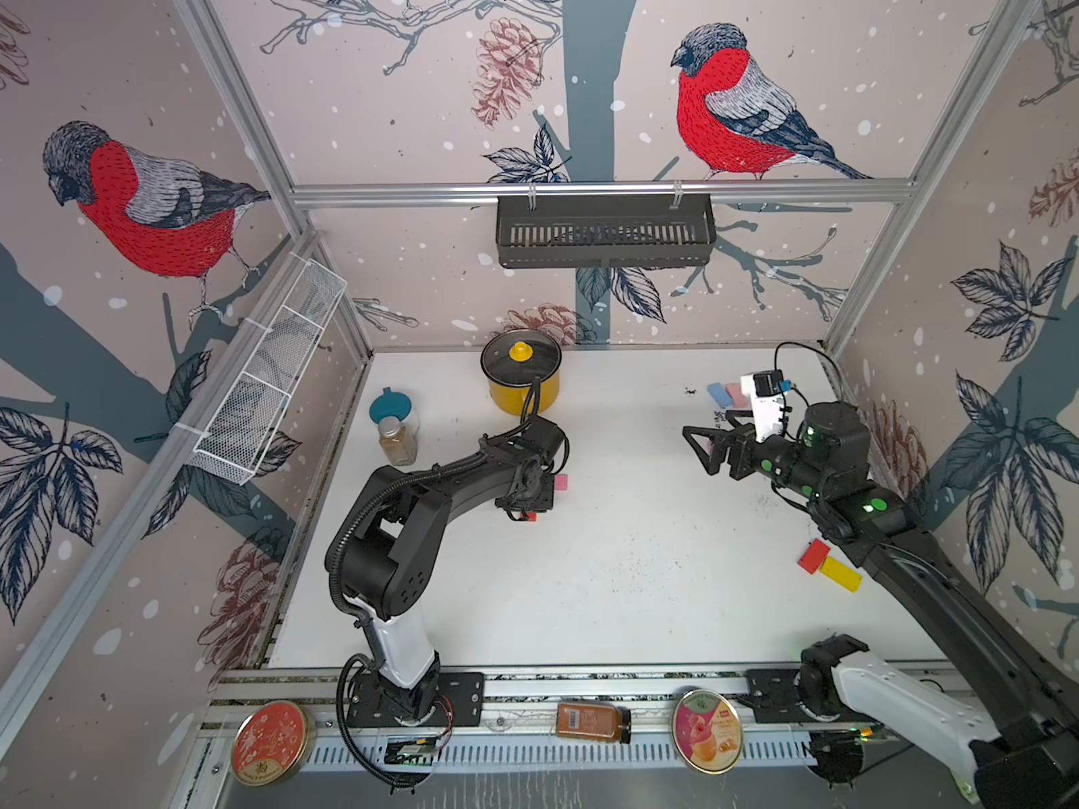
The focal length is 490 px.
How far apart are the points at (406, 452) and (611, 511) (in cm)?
43.3
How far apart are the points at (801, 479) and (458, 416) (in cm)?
73.2
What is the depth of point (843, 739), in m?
0.711
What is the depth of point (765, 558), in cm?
89.1
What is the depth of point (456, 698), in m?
0.743
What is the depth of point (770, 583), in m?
0.860
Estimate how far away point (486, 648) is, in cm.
81.2
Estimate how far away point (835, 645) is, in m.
0.678
